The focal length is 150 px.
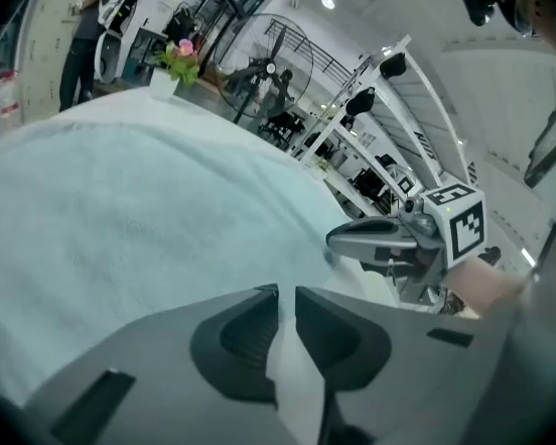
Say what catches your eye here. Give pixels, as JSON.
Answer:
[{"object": "towel", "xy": [115, 222]}]

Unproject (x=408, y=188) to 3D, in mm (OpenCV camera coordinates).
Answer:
(1523, -386, 1407)

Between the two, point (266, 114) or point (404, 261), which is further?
point (266, 114)

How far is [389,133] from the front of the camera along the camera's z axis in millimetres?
1356

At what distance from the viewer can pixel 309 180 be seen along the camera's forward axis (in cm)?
49.4

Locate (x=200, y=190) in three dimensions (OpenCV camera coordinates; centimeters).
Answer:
(-9.9, -4.0, 18.2)

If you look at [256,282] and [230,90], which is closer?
[256,282]

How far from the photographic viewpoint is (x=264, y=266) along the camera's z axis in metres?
0.166

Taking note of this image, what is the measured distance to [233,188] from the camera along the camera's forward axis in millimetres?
224

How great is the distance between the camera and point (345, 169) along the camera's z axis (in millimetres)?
5115

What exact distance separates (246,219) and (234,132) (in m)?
0.325

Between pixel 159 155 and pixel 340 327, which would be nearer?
pixel 340 327

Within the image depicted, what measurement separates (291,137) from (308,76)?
2.007m

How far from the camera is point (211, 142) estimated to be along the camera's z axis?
0.898 feet

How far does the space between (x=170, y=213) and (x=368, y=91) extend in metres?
1.317

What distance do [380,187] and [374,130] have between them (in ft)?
12.059

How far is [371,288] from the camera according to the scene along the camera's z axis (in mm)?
267

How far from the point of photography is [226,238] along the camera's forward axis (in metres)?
0.160
